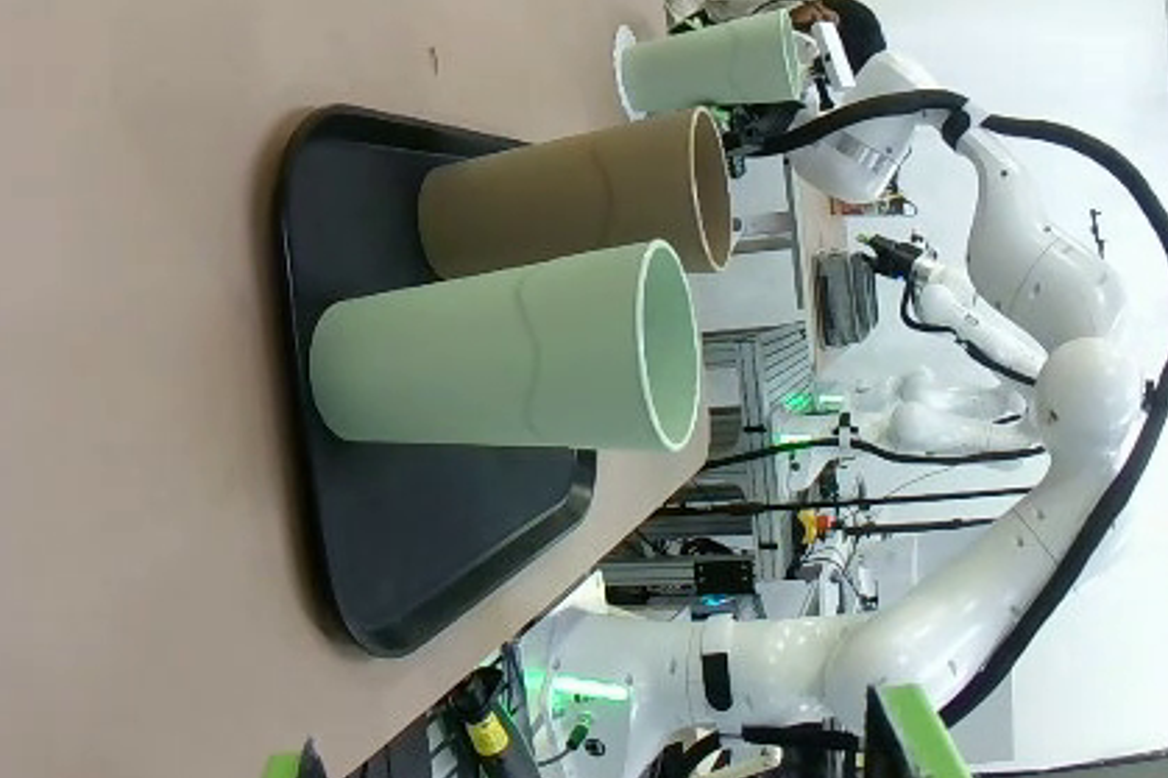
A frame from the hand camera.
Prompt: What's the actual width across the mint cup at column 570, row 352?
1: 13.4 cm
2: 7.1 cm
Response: 2

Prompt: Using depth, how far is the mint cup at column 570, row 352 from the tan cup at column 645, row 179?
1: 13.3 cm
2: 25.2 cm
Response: 1

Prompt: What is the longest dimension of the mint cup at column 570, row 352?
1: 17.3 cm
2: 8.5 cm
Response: 1

